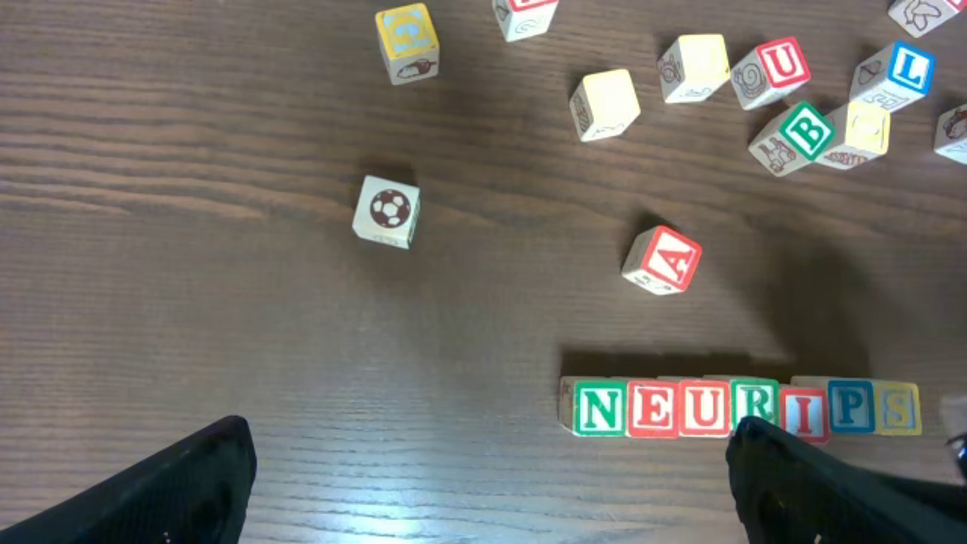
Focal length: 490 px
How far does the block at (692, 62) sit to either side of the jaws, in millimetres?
Roughly 126 millimetres right.
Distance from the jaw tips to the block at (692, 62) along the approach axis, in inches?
Looks like 10.0 inches.
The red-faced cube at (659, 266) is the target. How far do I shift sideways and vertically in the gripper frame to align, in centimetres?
It's 9.8 centimetres right and 4.7 centimetres down.
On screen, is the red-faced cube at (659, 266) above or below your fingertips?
The red-faced cube at (659, 266) appears above the fingertips in the frame.
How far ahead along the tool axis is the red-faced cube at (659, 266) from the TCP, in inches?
Around 7.1 inches forward.
